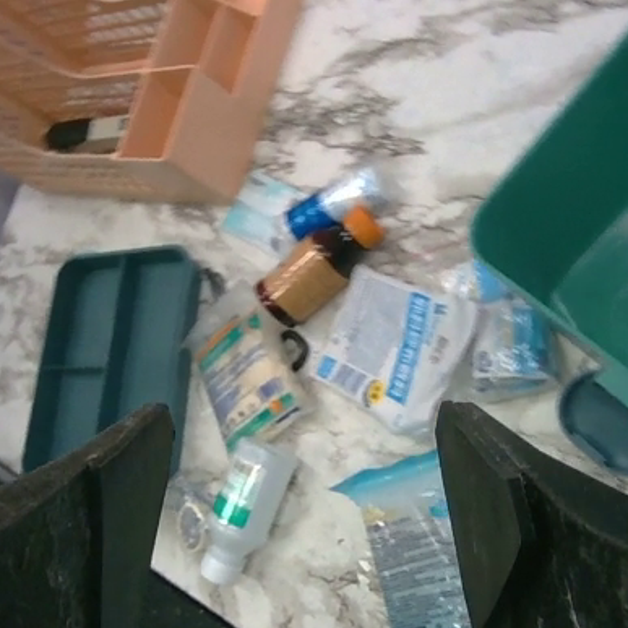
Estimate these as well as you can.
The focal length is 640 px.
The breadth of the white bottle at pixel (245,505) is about 4.3 cm.
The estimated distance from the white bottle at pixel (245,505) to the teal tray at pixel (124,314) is 23.7 cm.
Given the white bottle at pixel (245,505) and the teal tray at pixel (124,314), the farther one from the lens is the teal tray.
